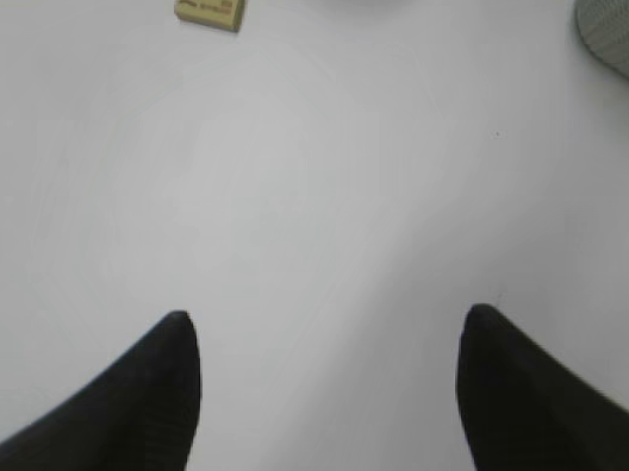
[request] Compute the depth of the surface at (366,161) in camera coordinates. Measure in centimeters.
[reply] The depth is 31.4 cm.
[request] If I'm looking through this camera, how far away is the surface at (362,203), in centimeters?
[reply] I'd estimate 31.4 cm.
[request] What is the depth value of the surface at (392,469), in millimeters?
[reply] I'd say 315 mm.
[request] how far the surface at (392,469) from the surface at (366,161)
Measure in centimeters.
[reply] The distance is about 16.7 cm.
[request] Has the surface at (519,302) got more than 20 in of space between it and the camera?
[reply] nope
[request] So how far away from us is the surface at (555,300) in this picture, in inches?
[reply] I'd say 12.3 in.
